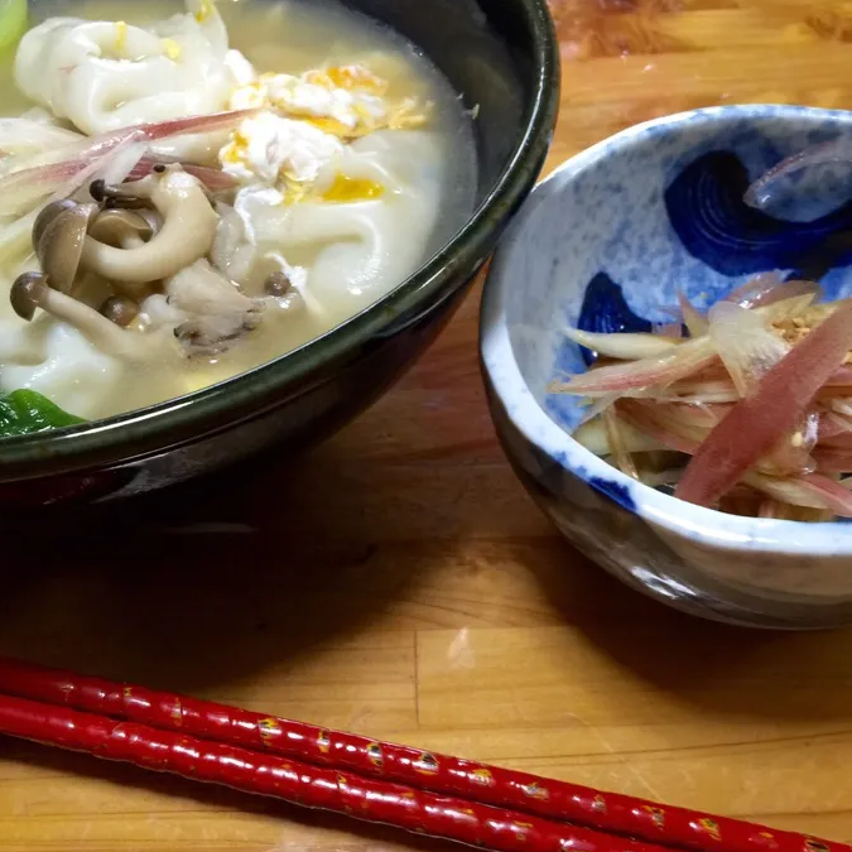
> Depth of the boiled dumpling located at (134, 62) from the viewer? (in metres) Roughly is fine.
roughly 0.39 metres
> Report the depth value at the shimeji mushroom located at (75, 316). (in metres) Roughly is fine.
roughly 0.33 metres
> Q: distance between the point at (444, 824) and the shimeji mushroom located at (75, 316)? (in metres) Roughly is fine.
roughly 0.13 metres
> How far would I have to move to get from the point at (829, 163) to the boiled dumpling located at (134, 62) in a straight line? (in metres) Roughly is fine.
roughly 0.16 metres
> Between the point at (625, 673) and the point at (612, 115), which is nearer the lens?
the point at (625, 673)
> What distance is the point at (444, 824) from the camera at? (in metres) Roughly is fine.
roughly 0.29 metres
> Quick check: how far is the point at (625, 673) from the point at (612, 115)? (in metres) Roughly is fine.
roughly 0.17 metres
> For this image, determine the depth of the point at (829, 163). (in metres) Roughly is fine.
roughly 0.35 metres
